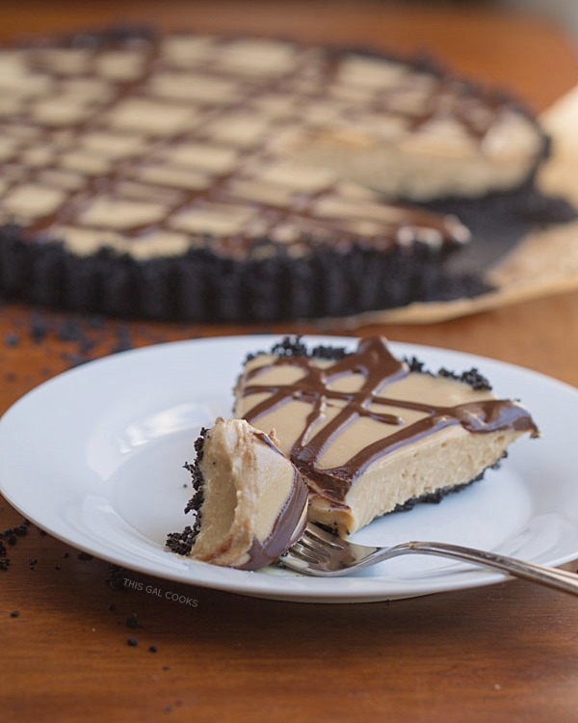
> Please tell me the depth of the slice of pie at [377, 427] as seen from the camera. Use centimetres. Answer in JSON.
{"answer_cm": 58.1}
